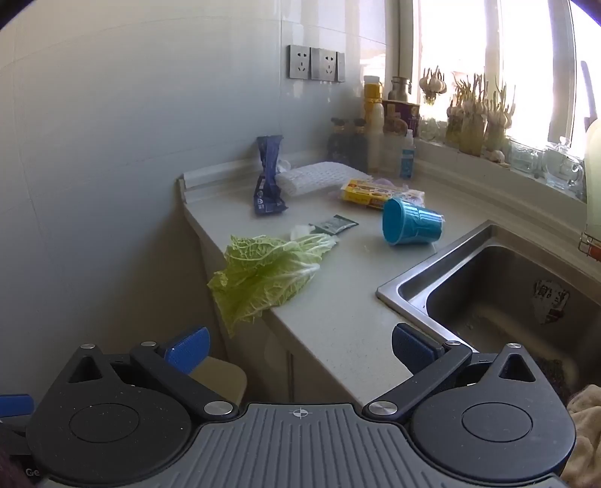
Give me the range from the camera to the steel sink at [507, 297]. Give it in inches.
The depth is 18.2 inches.
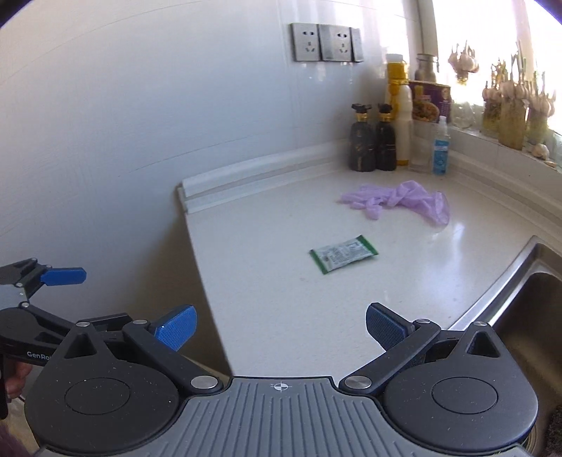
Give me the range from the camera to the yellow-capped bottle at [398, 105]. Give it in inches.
The depth is 19.2 inches.
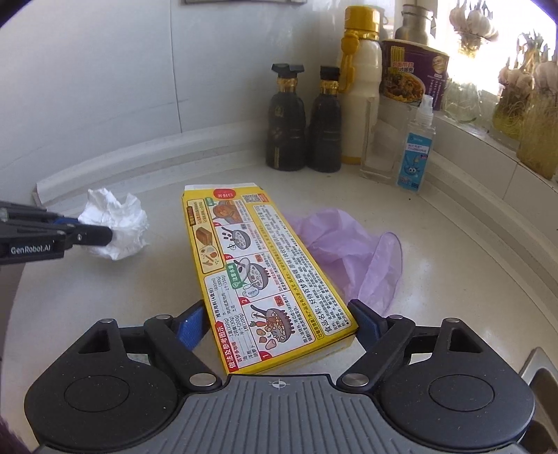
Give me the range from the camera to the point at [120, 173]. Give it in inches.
The depth is 12.2 inches.
